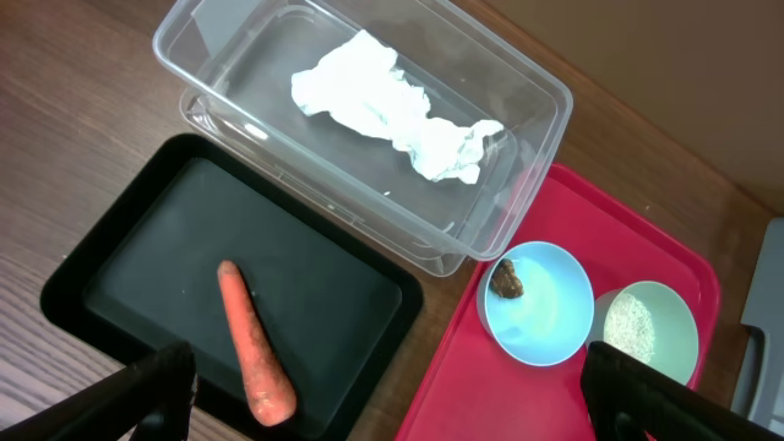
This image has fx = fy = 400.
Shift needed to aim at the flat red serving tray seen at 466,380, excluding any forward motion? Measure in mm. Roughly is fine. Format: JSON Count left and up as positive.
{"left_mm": -75, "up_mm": -253}

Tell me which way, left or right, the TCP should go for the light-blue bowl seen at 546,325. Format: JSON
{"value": "right"}

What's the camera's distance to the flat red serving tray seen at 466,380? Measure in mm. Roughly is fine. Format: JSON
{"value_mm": 406}

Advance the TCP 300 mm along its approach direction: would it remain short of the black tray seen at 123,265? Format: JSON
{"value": false}

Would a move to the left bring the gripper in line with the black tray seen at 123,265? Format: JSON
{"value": true}

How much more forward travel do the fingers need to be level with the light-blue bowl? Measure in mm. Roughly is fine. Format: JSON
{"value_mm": 265}

